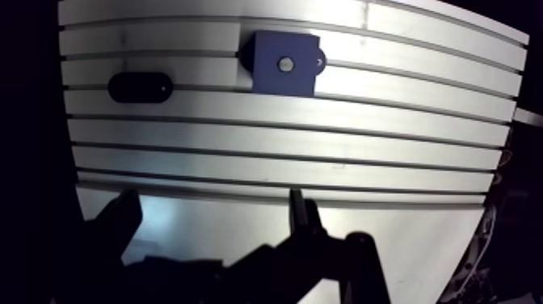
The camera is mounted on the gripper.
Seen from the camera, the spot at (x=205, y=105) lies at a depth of 17.4 in.
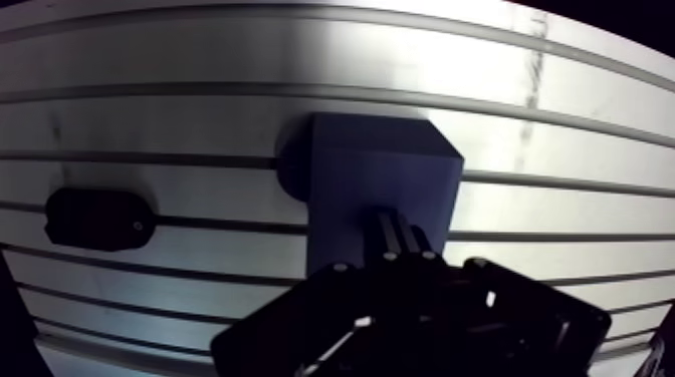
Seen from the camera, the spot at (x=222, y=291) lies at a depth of 12.0 in.
